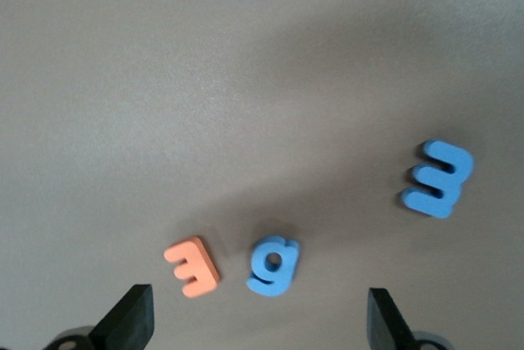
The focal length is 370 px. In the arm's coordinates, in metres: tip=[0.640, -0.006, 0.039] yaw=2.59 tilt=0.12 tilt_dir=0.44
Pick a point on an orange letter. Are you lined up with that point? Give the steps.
Orange letter: at (192, 266)
Where the gripper would land: (269, 269)
Gap right in the picture ≈ -0.042 m
Gap up in the picture ≈ 0.000 m
Picture right, in the arm's axes = (cos(yaw), sin(yaw)) = (cos(2.59), sin(2.59)) = (-0.852, 0.524)
Picture up, in the arm's axes = (-sin(yaw), cos(yaw)) = (-0.524, -0.852)
Move = gap right × picture right + gap up × picture up = -0.042 × (-0.852, 0.524) + 0.000 × (-0.524, -0.852) = (0.036, -0.022) m
Goal = tip + move = (0.640, -0.006) + (0.036, -0.022) = (0.676, -0.028) m
Distance to move = √(0.036² + (-0.022)²) = 0.042 m
Lined up (within 0.02 m)? 0.042 ≥ 0.02, so no
